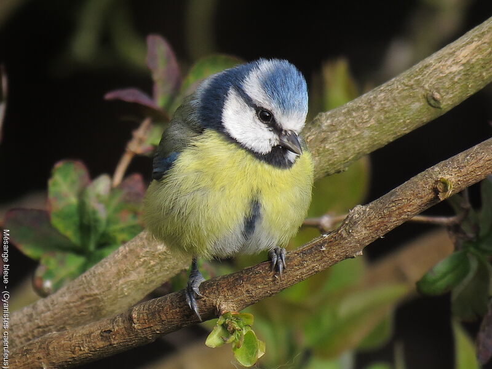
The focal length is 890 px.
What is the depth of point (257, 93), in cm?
29.9
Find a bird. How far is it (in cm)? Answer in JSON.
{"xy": [232, 169], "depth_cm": 28.3}
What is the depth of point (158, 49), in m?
0.314
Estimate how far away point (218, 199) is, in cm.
27.8
